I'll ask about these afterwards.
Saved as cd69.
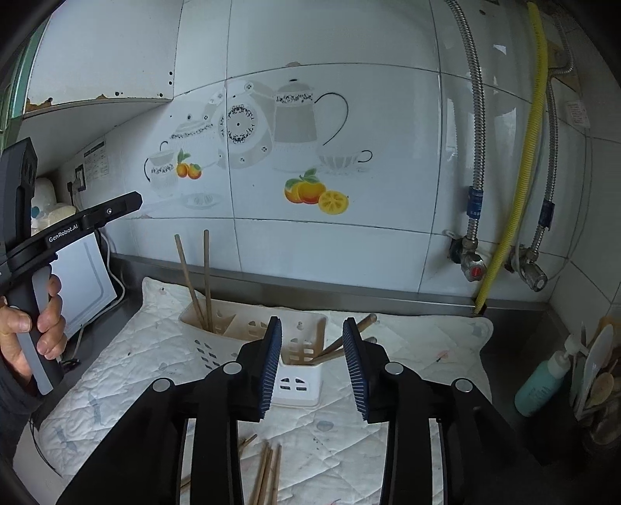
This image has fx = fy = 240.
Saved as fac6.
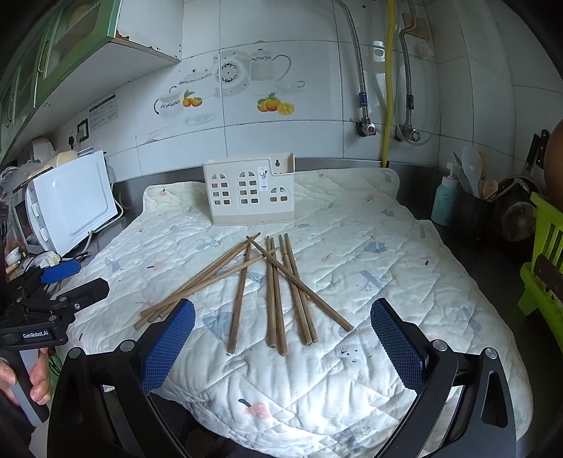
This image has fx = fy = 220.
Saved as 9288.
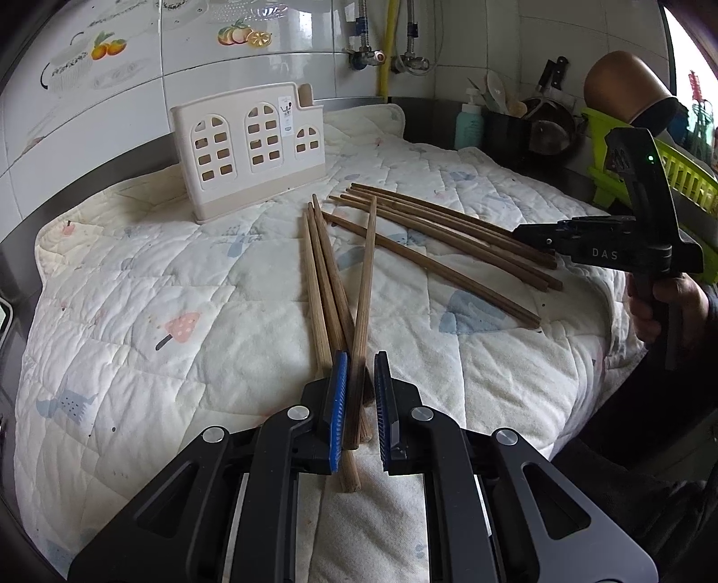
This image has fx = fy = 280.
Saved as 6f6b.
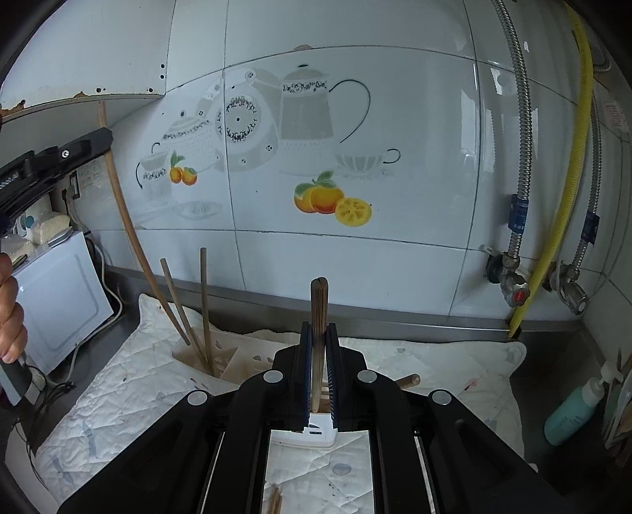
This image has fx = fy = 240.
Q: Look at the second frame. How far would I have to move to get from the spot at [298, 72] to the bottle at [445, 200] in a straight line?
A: 50.3 centimetres
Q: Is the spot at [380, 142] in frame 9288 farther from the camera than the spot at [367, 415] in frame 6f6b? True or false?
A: true
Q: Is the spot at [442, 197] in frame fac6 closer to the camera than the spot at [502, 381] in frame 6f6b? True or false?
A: false
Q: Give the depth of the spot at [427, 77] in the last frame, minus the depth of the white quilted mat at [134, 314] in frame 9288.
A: 3.0 centimetres
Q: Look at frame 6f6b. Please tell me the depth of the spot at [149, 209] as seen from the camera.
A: 38.3 centimetres
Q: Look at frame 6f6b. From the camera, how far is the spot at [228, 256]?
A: 38.2 centimetres
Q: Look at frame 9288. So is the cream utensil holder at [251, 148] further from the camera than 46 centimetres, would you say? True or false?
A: false
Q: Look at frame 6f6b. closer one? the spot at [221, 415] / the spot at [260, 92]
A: the spot at [221, 415]
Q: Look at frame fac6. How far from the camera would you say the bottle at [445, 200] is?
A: 41.1 centimetres
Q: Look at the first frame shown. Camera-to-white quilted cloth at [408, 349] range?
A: 39.0 centimetres
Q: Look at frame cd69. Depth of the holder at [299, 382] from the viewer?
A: 28.4 centimetres
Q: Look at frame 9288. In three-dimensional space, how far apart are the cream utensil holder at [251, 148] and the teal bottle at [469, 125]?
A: 48.2 centimetres
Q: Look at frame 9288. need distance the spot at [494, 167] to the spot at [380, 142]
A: 25.6 centimetres
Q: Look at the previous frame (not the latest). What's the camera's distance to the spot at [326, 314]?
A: 16.2 centimetres
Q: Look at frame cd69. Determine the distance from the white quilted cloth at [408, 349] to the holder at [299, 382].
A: 22.0 centimetres
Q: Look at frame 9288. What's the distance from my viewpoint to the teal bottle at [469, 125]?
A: 50.6 centimetres
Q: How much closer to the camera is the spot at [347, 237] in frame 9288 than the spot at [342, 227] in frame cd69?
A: 13.6 centimetres
